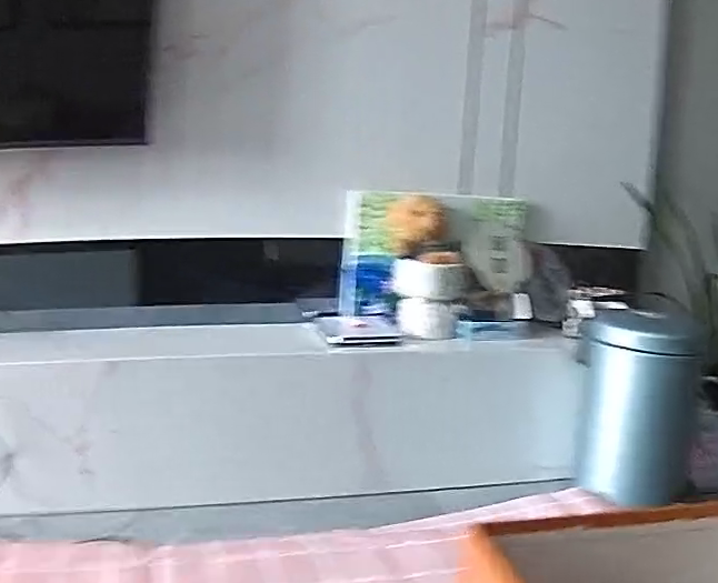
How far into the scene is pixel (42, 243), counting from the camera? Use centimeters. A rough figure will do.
169 centimeters
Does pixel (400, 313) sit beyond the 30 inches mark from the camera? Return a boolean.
true
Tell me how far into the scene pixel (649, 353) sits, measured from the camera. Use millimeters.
1538 millimeters
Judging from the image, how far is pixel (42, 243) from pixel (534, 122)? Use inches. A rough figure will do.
45 inches
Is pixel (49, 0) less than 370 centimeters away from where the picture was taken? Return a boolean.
true
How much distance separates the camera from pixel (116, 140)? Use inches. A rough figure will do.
63 inches
